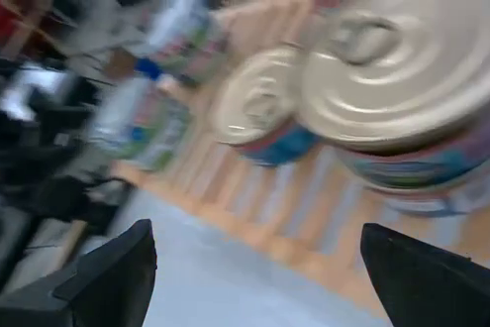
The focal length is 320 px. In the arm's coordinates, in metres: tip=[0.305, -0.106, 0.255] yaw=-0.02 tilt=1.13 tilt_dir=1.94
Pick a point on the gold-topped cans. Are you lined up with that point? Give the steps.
Gold-topped cans: pixel (408, 68)
Going straight down, the gripper lands at: (358, 292)
Error right in the picture ≈ 0.060 m
Error up in the picture ≈ 0.048 m
Picture right, in the arm's axes = (cos(yaw), sin(yaw)) = (cos(-0.02), sin(-0.02)) = (1.000, -0.020)
Picture up, in the arm's axes = (-sin(yaw), cos(yaw)) = (0.020, 1.000)
Move = error right · picture right + error up · picture up = 0.060 · (1.000, -0.020) + 0.048 · (0.020, 1.000) = (0.061, 0.047) m
Target = tip + move = (0.305, -0.106) + (0.061, 0.047) = (0.366, -0.059) m
Length of the move = √(0.061² + 0.047²) = 0.077 m
Lined up (within 0.02 m)? 0.077 ≥ 0.02, so no
